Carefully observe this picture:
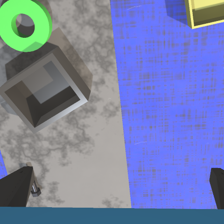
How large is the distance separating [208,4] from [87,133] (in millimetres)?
265

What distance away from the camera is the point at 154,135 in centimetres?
49.4

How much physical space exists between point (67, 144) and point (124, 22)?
0.721 ft

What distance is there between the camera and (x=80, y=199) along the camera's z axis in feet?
1.815

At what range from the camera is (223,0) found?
1.319 feet

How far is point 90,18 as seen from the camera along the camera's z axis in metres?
0.420

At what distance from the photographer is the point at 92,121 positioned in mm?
486

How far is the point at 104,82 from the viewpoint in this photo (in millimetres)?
458

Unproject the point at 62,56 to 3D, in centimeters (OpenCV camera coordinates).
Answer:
(-7.1, -7.9, 42.9)

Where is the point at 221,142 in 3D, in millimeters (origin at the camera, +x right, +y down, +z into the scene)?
(181, 51, 496)

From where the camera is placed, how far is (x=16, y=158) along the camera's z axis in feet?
1.709

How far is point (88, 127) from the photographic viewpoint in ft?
1.612

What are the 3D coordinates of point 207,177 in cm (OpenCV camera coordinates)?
(16.9, 11.6, 52.6)

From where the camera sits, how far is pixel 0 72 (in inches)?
18.00
